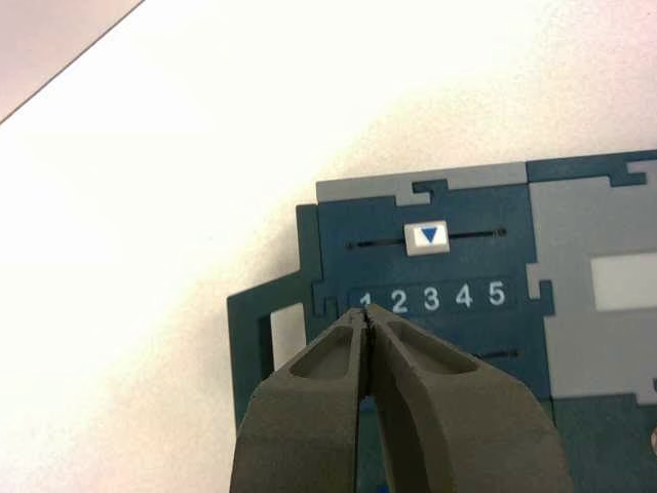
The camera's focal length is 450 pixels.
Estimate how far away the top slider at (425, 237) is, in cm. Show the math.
Physical size ≈ 1.9 cm
Opposite edges: (404, 240), (447, 236)
Size in pixels = √((447 - 404)² + (240 - 236)²) = 43 px
Distance from the camera = focal length × physical size / size in pixels = 450 × 1.9 / 43 = 19.9 cm
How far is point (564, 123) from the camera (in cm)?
29.1
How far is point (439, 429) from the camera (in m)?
0.072
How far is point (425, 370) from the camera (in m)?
0.091
